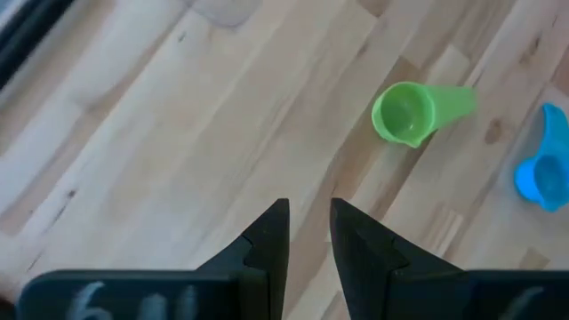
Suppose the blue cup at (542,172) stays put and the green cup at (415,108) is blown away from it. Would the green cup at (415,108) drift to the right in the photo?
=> no
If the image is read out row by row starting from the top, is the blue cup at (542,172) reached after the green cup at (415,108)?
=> yes
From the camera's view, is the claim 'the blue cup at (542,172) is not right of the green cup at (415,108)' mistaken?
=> yes
